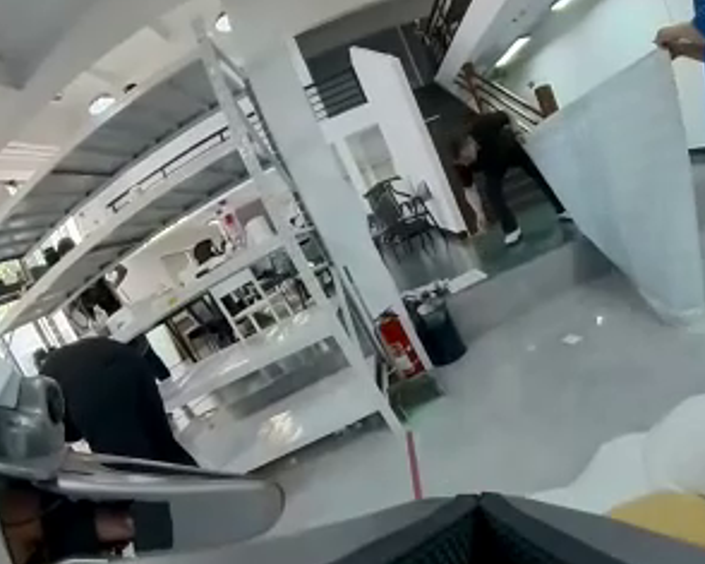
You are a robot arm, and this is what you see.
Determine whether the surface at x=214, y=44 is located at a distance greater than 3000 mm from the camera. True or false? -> False.
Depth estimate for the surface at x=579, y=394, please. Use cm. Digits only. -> 112.5
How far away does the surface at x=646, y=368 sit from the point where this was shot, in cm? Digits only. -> 101.6
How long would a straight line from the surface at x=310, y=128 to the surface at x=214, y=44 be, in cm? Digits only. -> 61.3
